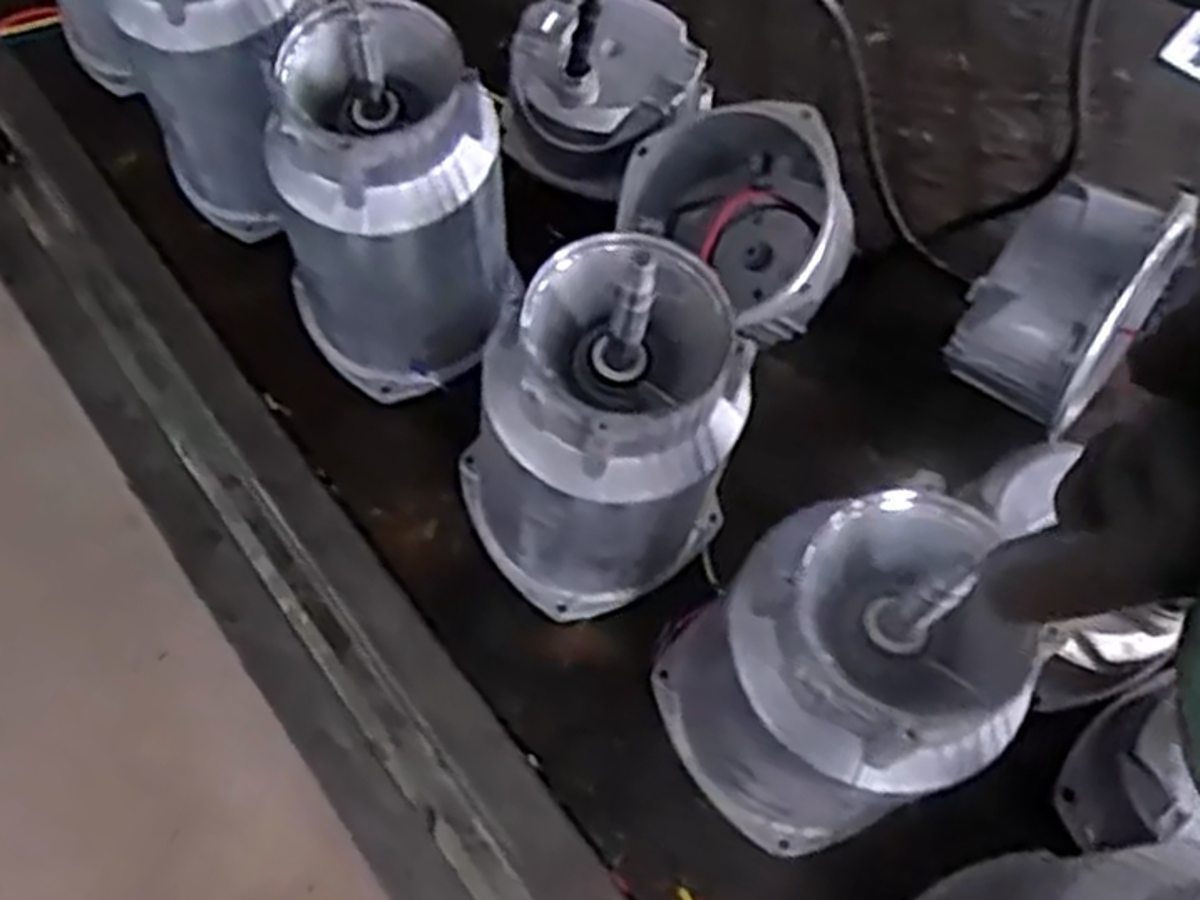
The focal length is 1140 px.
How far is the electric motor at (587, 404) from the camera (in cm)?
56.6
